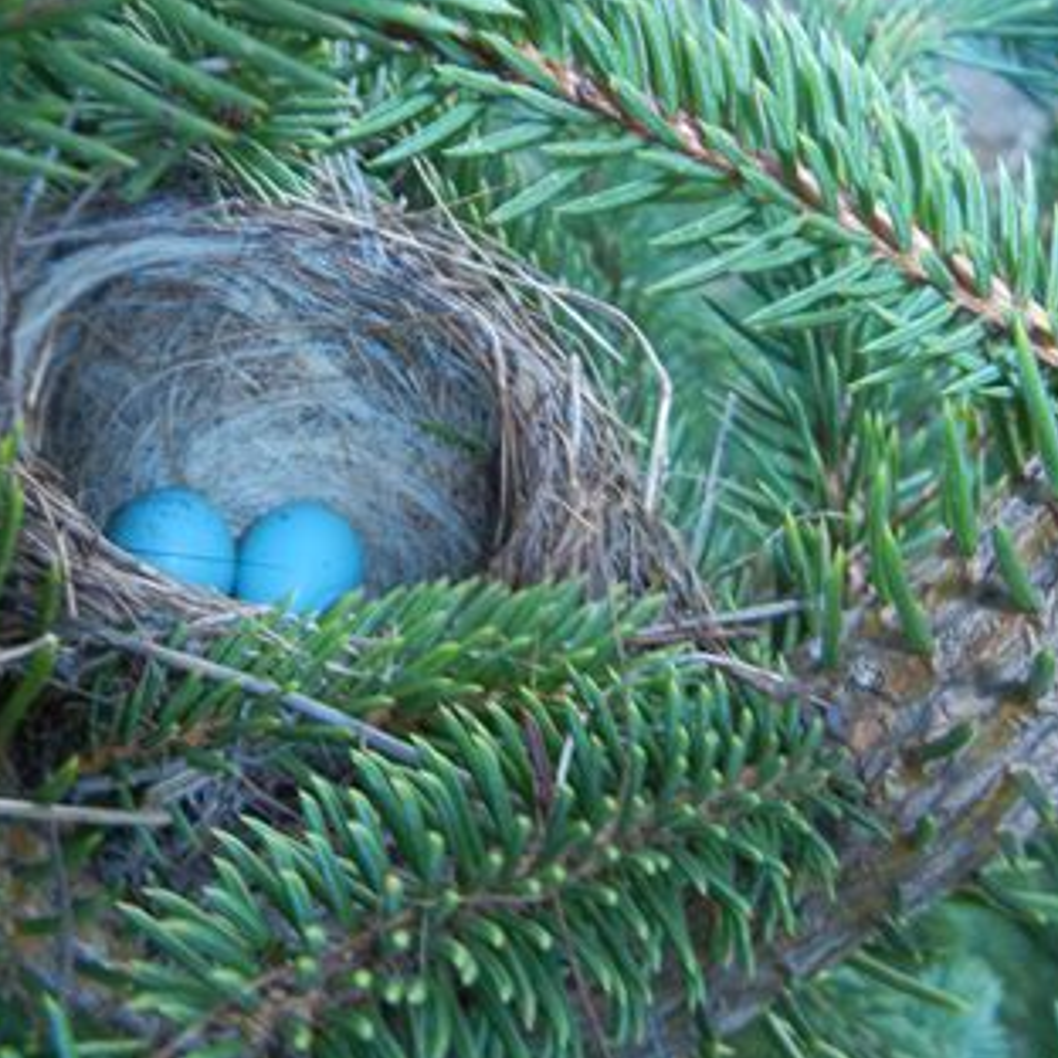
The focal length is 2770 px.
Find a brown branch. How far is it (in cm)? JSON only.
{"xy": [818, 201], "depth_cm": 34.1}
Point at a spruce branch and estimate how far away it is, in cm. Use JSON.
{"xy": [771, 164], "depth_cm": 34.1}
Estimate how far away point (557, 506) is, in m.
0.469
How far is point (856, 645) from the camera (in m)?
0.346
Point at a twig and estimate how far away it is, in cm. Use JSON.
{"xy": [262, 690], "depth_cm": 35.4}
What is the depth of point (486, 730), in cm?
33.9
